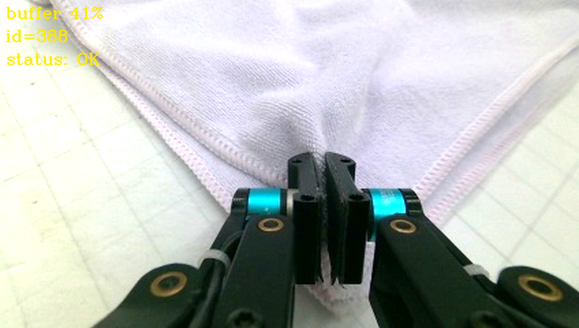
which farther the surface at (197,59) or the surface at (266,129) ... surface at (197,59)
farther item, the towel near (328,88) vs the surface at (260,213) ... towel near (328,88)
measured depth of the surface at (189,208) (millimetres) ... 110
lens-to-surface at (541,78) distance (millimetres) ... 168
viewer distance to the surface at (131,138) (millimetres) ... 124
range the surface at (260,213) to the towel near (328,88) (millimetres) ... 63
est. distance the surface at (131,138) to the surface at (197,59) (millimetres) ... 45
